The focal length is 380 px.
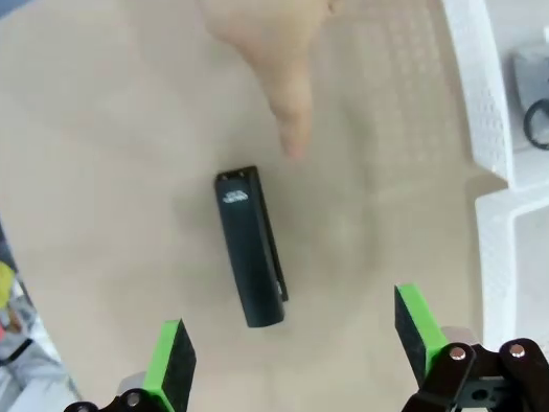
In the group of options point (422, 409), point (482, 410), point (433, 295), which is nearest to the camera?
point (422, 409)

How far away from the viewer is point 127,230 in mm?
308

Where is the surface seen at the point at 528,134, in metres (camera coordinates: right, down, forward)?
(0.185, -0.052, 0.230)

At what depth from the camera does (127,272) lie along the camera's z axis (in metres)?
0.32

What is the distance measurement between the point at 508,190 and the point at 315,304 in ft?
0.64

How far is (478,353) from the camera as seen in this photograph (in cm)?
9.5

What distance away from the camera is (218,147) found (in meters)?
0.29

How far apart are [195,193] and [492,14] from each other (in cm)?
29.7

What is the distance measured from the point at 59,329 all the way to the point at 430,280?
1.206 feet

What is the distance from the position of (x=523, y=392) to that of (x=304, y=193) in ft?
0.77

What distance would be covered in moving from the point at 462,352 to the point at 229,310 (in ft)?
0.84

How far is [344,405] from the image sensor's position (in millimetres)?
354

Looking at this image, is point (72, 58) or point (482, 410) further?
point (482, 410)

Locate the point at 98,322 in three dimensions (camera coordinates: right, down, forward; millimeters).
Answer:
(-171, 114, 331)

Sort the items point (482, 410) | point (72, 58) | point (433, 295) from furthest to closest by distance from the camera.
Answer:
point (482, 410), point (433, 295), point (72, 58)

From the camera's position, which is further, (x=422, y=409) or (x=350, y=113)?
(x=350, y=113)

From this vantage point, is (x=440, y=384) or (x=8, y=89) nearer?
(x=440, y=384)

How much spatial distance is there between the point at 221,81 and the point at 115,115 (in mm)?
91

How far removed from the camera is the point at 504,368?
0.08m

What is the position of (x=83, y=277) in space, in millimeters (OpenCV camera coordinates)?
(-178, 67, 320)

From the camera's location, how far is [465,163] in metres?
0.29

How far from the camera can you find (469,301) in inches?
12.76

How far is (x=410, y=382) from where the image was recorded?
0.35 metres
